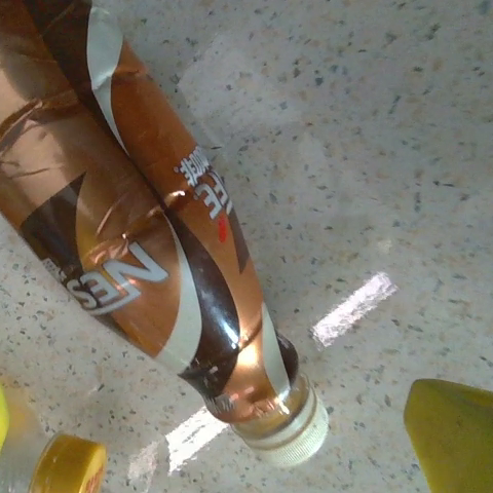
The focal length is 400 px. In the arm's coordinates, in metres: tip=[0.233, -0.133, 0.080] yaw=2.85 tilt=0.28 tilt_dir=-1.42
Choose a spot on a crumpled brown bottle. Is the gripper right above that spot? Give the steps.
Crumpled brown bottle: at (105, 205)
Spot straight below the gripper: (215, 350)
Error right in the image ≈ -0.024 m
Error up in the image ≈ 0.044 m
Image right, in the arm's axes = (cos(yaw), sin(yaw)) = (cos(2.85), sin(2.85)) = (-0.958, 0.287)
Image up, in the arm's axes = (-sin(yaw), cos(yaw)) = (-0.287, -0.958)
Move = error right × image right + error up × image up = -0.024 × (-0.958, 0.287) + 0.044 × (-0.287, -0.958) = (0.010, -0.049) m
Target = tip + move = (0.233, -0.133) + (0.010, -0.049) = (0.243, -0.182) m
Length of the move = √(0.010² + (-0.049)²) = 0.050 m
Lined up (within 0.02 m)? 0.050 ≥ 0.02, so no
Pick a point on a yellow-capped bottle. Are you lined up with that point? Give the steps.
Yellow-capped bottle: at (69, 462)
Spot straight below the gripper: (215, 350)
Error right in the image ≈ -0.054 m
Error up in the image ≈ -0.052 m
Image right, in the arm's axes = (cos(yaw), sin(yaw)) = (cos(2.85), sin(2.85)) = (-0.958, 0.287)
Image up, in the arm's axes = (-sin(yaw), cos(yaw)) = (-0.287, -0.958)
Move = error right × image right + error up × image up = -0.054 × (-0.958, 0.287) + (-0.052) × (-0.287, -0.958) = (0.067, 0.034) m
Target = tip + move = (0.233, -0.133) + (0.067, 0.034) = (0.300, -0.099) m
Length of the move = √(0.067² + 0.034²) = 0.075 m
Lined up (within 0.02 m)? 0.075 ≥ 0.02, so no
